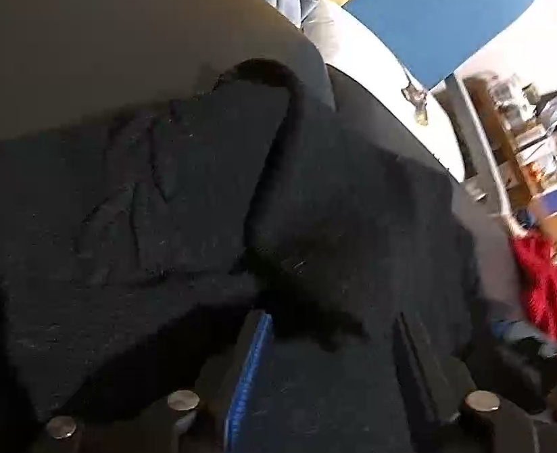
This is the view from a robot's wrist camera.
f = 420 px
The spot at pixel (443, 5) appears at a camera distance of 0.819 m.
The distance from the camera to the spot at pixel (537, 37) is 1.182 m.
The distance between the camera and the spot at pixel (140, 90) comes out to 0.179 m.
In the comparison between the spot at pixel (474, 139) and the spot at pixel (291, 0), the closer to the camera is the spot at pixel (291, 0).
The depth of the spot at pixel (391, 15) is 0.824 m.
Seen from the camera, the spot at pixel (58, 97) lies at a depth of 0.144 m.
